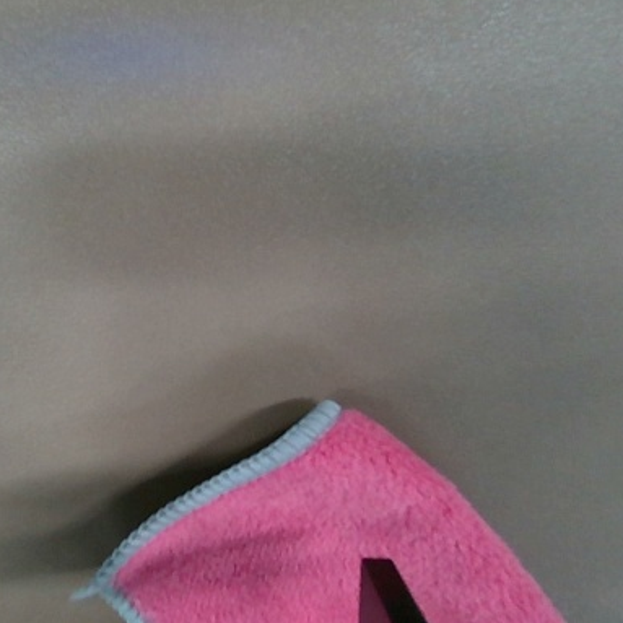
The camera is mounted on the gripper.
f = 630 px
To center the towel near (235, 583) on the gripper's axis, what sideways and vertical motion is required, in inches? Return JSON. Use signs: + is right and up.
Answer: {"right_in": 0.6, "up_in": -0.2}
